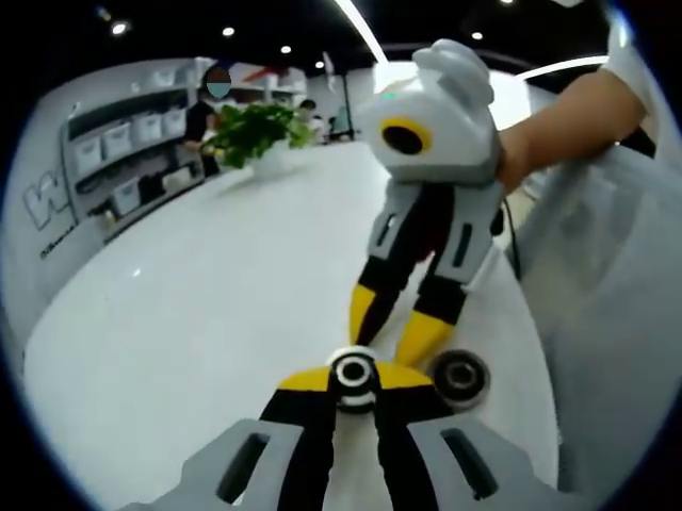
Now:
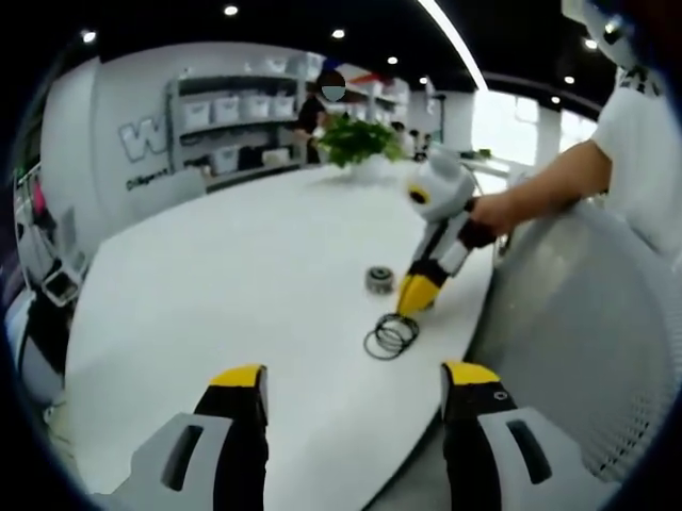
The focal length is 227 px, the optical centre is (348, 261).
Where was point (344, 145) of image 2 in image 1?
[240, 139]
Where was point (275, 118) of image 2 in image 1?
[169, 137]
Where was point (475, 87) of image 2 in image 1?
[374, 61]
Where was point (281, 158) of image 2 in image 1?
[183, 178]
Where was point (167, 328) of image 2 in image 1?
out of view
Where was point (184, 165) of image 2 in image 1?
[88, 216]
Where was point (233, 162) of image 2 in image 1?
[135, 197]
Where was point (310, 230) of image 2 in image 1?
[202, 277]
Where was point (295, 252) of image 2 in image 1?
[183, 336]
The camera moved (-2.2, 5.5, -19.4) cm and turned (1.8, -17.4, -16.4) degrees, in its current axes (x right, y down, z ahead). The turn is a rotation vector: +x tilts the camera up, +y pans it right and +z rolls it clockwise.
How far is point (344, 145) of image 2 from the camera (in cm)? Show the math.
Match in image 1: (240, 139)
Lens distortion: too large to triangulate
Depth: about 84.9 cm
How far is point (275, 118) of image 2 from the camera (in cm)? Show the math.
Match in image 1: (169, 137)
Lens distortion: too large to triangulate
Depth: about 194.8 cm
